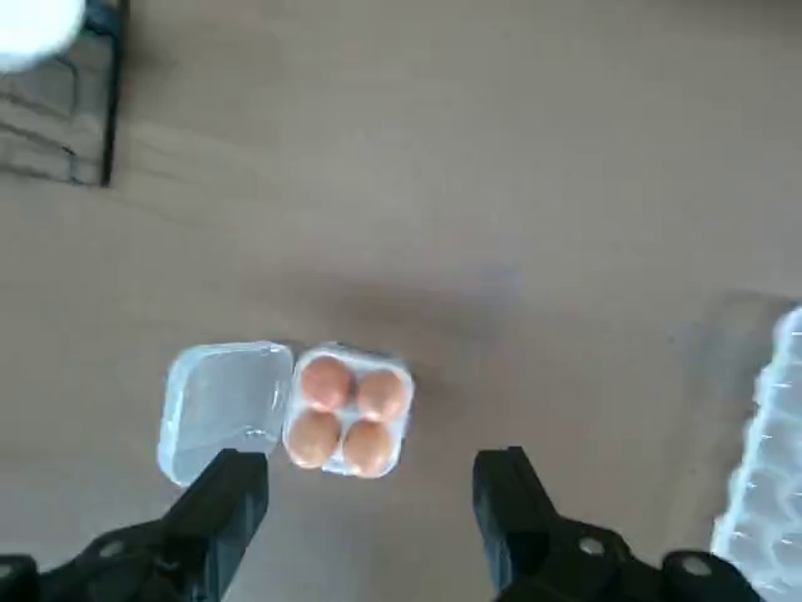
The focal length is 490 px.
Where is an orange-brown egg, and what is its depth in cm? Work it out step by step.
Position in the image: (327, 381)
Endpoints: (308, 364), (345, 402)
Apparent span = √((345 − 308)² + (402 − 364)²) = 53 px
Real span ≈ 4.3 cm
Distance = focal length × real span ÷ apparent span = 490 × 4.3 ÷ 53 = 39.8 cm
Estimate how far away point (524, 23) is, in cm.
39.8
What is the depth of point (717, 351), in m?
0.432
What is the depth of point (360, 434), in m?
0.405
